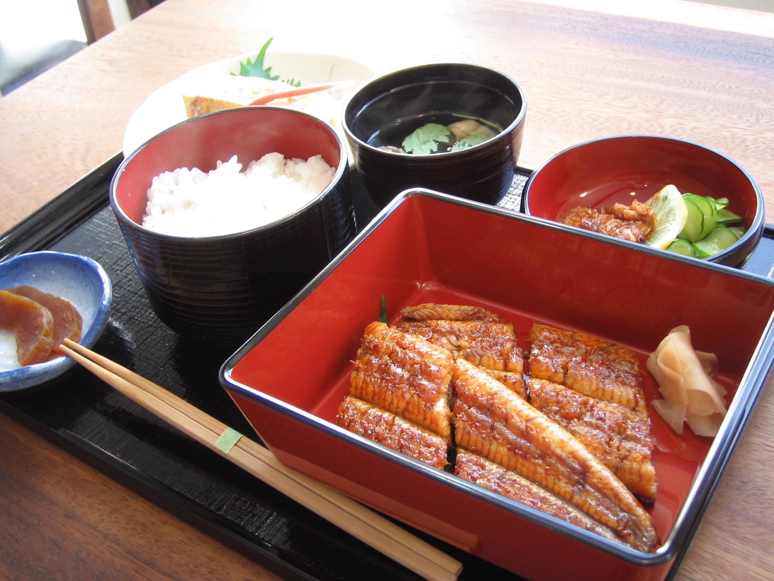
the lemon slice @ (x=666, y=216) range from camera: 0.469 m.
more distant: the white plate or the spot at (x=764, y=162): The white plate.
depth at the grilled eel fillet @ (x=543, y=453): 0.366 m.
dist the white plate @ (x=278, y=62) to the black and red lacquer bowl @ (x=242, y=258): 0.314 m.
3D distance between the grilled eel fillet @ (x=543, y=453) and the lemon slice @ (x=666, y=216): 0.171 m.
